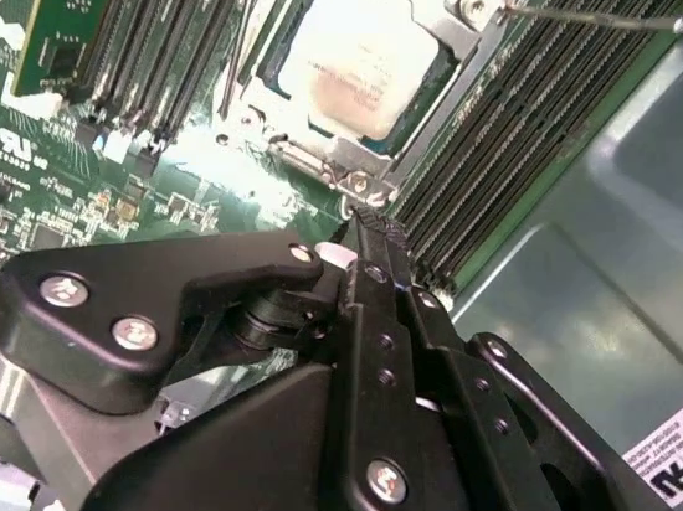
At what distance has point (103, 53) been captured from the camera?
161 millimetres

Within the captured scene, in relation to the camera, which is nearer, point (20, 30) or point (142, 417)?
point (142, 417)

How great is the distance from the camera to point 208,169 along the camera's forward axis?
7.34 inches

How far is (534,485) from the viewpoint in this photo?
0.074 metres

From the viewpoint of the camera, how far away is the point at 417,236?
0.200 m

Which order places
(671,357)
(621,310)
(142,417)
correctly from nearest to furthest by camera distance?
(142,417) → (671,357) → (621,310)

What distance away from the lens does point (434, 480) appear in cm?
7.5

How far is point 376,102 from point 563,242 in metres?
0.084

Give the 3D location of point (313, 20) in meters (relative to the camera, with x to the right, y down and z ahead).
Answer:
(-0.009, -0.074, 0.157)

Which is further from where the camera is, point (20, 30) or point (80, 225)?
point (80, 225)

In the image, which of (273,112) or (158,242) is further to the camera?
(273,112)

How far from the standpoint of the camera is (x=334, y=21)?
157mm

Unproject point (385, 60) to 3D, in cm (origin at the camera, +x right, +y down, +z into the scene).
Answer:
(1.4, -6.4, 16.3)

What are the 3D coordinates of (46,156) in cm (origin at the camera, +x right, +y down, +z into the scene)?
(-11.0, -3.7, 18.1)

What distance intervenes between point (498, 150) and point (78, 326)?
163mm

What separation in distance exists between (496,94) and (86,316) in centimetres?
15.6

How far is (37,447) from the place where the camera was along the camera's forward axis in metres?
0.065

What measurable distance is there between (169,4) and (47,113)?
0.170ft

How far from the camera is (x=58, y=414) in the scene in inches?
2.47

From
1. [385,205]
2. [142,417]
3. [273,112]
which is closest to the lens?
[142,417]

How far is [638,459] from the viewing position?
12.0cm

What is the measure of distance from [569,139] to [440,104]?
5.2 cm

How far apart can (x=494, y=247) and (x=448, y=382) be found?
0.122m
